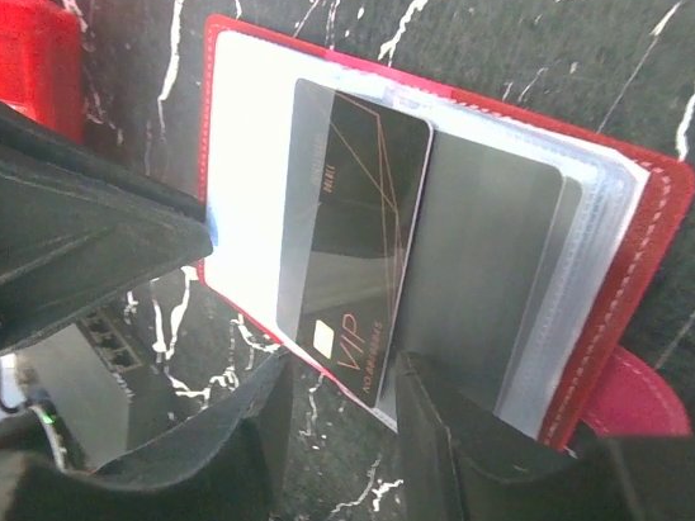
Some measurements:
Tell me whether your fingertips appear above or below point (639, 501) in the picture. above
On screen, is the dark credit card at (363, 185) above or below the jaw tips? above
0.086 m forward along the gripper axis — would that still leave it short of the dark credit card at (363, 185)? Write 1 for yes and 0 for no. 0
